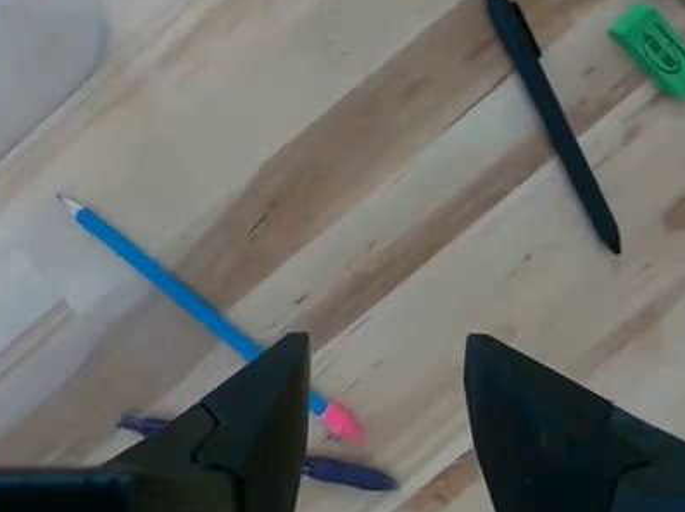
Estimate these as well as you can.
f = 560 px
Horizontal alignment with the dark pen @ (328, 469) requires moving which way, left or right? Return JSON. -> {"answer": "left"}
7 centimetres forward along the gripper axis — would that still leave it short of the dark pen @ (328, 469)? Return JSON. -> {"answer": true}
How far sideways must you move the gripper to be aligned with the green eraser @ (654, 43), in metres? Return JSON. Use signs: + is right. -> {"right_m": 0.142}
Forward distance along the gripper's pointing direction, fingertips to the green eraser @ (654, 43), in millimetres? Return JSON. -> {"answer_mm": 198}
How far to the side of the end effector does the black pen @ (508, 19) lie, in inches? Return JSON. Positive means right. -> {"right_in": 2.7}
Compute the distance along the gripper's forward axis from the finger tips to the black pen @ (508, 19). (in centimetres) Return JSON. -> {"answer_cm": 19.7}
